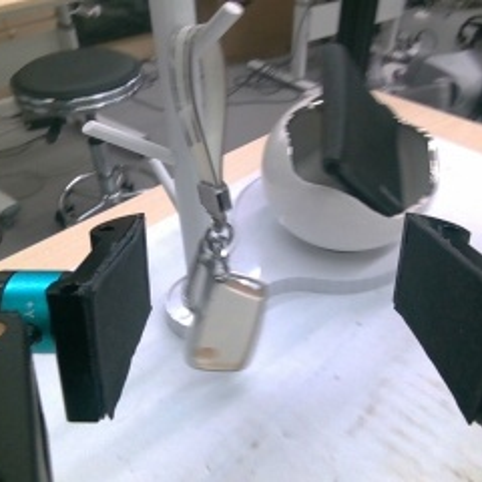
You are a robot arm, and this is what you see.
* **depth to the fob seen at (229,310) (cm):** 24
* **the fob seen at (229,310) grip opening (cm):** 3
